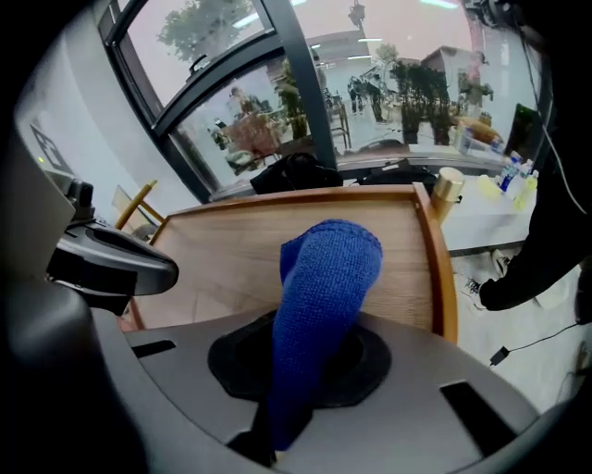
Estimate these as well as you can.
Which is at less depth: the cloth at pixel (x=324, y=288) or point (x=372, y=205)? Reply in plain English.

The closer one is the cloth at pixel (x=324, y=288).

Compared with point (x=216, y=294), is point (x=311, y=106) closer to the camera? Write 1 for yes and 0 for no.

0

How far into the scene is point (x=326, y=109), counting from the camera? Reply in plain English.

The camera is 39.7 cm from point (x=326, y=109).

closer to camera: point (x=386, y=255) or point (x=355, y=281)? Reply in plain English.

Point (x=355, y=281) is closest.

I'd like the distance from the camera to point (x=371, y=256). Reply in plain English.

It's about 6.0 cm away.

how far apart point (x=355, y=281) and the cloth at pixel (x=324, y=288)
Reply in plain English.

1.4 cm or so.

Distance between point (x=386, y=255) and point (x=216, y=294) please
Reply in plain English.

Estimated: 18.3 cm.

